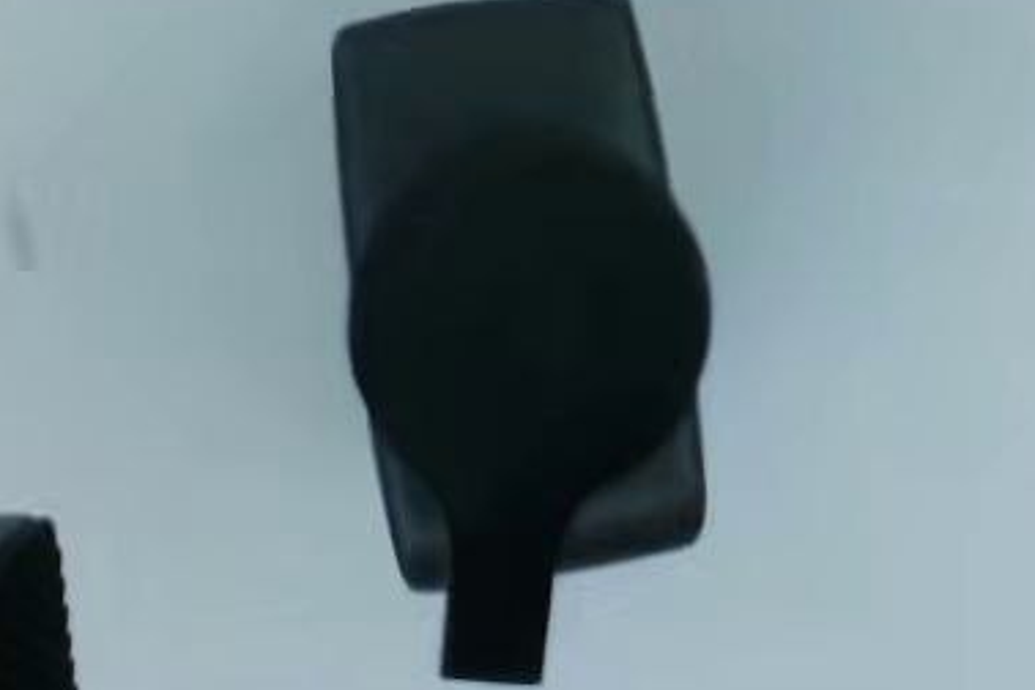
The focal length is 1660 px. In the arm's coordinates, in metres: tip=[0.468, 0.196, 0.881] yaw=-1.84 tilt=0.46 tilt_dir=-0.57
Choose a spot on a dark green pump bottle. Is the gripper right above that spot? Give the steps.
Dark green pump bottle: pixel (518, 280)
Spot straight below the gripper: (566, 514)
Error right in the picture ≈ -0.004 m
Error up in the picture ≈ 0.020 m
Picture right, in the arm's axes = (cos(yaw), sin(yaw)) = (cos(-1.84), sin(-1.84)) = (-0.266, -0.964)
Picture up, in the arm's axes = (-sin(yaw), cos(yaw)) = (0.964, -0.266)
Move = error right × picture right + error up × picture up = -0.004 × (-0.266, -0.964) + 0.020 × (0.964, -0.266) = (0.020, -0.001) m
Goal = tip + move = (0.468, 0.196) + (0.020, -0.001) = (0.488, 0.195) m
Length of the move = √(0.020² + (-0.001)²) = 0.02002 m
Lined up (within 0.02 m)? 0.02002 ≥ 0.02, so no
